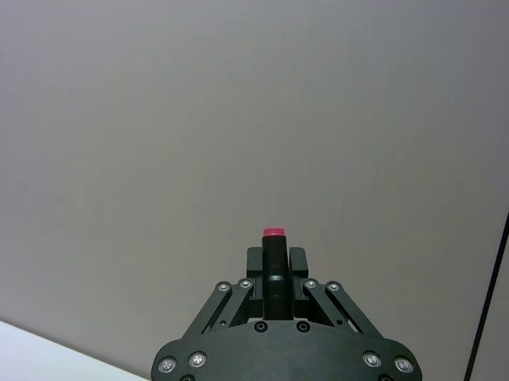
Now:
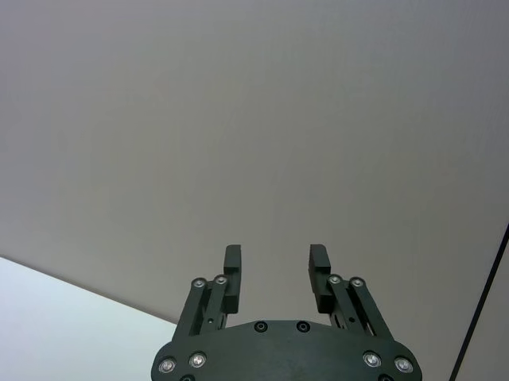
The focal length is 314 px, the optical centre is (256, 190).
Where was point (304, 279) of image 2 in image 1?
hidden
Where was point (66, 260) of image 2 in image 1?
[55, 319]
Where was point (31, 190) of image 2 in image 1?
[22, 248]
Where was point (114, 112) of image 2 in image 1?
[105, 175]
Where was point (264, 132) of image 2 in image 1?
[249, 197]
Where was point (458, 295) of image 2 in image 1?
[447, 357]
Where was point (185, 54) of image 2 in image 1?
[173, 123]
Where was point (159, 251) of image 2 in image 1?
[149, 310]
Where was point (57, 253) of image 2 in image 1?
[47, 312]
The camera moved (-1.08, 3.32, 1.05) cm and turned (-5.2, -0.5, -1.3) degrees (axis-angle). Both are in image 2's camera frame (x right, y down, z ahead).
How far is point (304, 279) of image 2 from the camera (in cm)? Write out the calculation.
In image 1: hidden, so can't triangulate
Estimated depth ≈ 31.3 cm
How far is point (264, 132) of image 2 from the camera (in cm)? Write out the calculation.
In image 1: (249, 197)
Lens distortion: small
Without the rotation = (249, 197) rotated by (5.2, 0.5, 1.3) degrees = (252, 168)
Shift in y = 168 − 132 = 36 px
Pixels from centre = 168 − 190 = -22 px
Depth = (focal length × move down − pixels from centre × move ahead) / shift = (314 × 3.32 − (-22) × 1.05) / 36 = (1042.48 − (-23.1)) / 36 = 1065.58 / 36 = 29.6 cm
